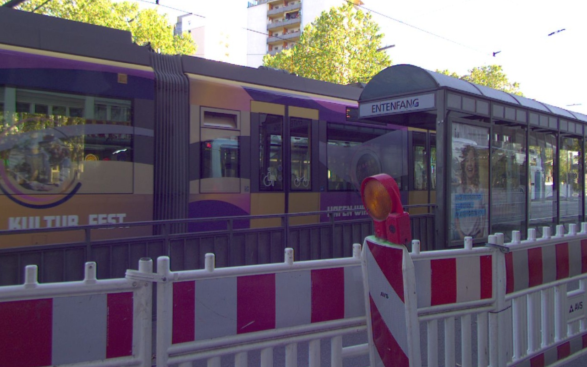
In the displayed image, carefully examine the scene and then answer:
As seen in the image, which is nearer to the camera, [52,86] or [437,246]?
[52,86]

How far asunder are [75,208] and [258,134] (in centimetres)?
303

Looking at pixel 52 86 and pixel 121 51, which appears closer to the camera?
pixel 52 86

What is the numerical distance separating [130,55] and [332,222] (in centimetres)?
457

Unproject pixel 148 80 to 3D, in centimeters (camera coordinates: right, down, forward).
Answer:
(-206, -141, 623)

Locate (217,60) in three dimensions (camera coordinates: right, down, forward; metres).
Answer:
(-1.22, -1.91, 7.14)

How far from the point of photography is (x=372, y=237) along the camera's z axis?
6000 millimetres

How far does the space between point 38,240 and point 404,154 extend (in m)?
7.52

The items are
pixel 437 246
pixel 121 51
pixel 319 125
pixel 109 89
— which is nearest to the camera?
pixel 109 89

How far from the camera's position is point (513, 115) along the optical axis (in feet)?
27.7

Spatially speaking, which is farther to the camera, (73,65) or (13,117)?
(73,65)

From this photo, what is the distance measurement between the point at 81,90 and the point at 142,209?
174 cm

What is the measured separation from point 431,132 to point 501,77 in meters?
69.0

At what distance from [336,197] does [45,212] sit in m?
5.10

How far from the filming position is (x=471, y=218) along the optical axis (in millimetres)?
7516

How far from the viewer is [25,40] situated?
5.27 metres

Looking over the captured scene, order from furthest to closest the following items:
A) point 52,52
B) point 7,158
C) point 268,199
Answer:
point 268,199
point 52,52
point 7,158

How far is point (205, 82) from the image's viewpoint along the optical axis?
266 inches

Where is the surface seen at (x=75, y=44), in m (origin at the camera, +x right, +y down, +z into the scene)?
(-2.89, -1.77, 5.70)

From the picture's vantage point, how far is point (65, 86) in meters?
5.38

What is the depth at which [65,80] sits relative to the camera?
5408 mm

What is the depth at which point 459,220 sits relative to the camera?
727cm

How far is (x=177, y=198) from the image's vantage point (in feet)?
21.1
